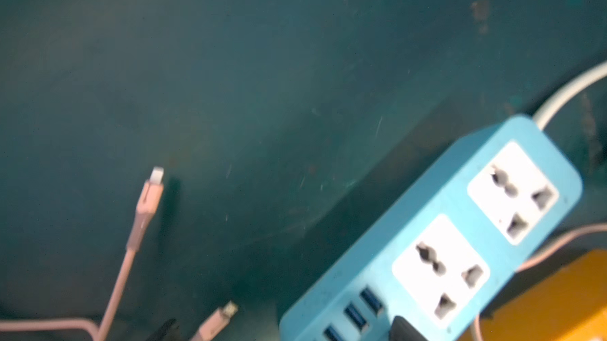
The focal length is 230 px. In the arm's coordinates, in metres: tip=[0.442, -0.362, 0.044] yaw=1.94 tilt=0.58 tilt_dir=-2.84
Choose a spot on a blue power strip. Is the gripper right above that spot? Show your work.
Blue power strip: pixel (431, 254)
Going straight down, the gripper lands at: (282, 299)
Offset right in the image: about 0.065 m
Offset up in the image: about 0.025 m
Image right, in the arm's axes = (cos(yaw), sin(yaw)) = (cos(1.94), sin(1.94)) = (-0.361, 0.933)
Image up, in the arm's axes = (-sin(yaw), cos(yaw)) = (-0.933, -0.361)
Move = offset right * image right + offset up * image up = 0.065 * (-0.361, 0.933) + 0.025 * (-0.933, -0.361) = (-0.047, 0.052) m
Target = tip + move = (0.442, -0.362) + (-0.047, 0.052) = (0.395, -0.310) m
Distance to move = sqrt((-0.047)^2 + 0.052^2) = 0.070 m
Lined up (within 0.02 m)? 0.070 >= 0.02, so no
